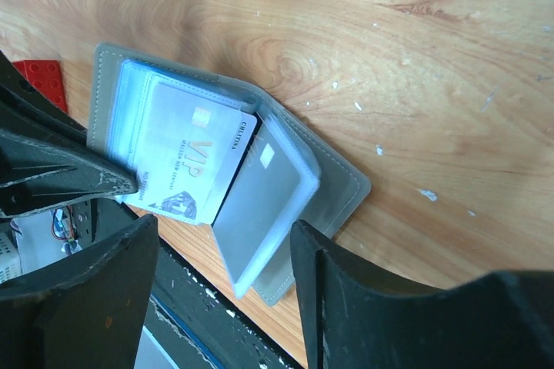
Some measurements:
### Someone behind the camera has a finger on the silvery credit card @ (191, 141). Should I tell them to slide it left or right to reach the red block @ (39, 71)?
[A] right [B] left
B

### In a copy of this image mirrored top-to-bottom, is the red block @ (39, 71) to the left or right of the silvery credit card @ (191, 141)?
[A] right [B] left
B

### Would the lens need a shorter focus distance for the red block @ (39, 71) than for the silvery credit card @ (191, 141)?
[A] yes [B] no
B

